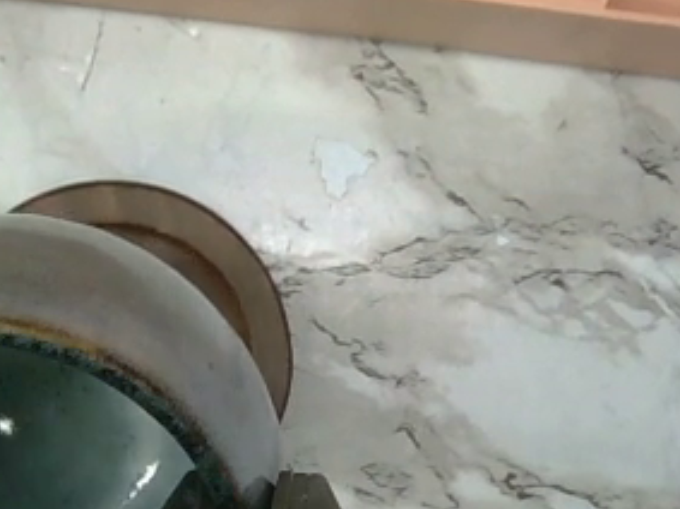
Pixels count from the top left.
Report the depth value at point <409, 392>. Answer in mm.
About 253 mm
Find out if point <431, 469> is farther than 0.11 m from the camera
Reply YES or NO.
YES
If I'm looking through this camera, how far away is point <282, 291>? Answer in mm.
About 249 mm
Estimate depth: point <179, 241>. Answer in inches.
About 9.4 in
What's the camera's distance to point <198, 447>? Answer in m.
About 0.122 m
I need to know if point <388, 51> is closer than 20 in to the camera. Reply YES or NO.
YES
